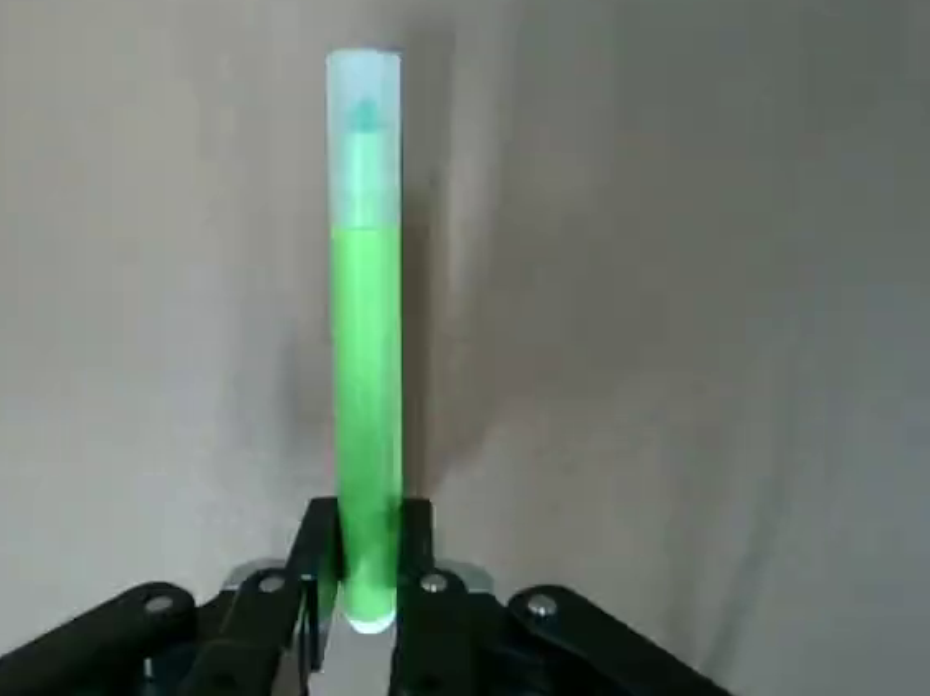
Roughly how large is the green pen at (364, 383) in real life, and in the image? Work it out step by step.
True span ≈ 12.7 cm
Opposite edges: (363, 50), (366, 632)
Span in the image = √((366 - 363)² + (632 - 50)²) = 582 px
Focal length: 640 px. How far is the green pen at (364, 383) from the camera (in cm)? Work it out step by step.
Distance = focal length · true span / span in the image = 640 · 12.7 / 582 = 14.0 cm
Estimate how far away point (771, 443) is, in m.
0.18
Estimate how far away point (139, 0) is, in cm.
17.8
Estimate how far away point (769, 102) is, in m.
0.16
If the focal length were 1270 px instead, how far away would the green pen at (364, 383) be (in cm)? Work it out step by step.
Distance = focal length · true span / span in the image = 1270 · 12.7 / 582 = 27.7 cm
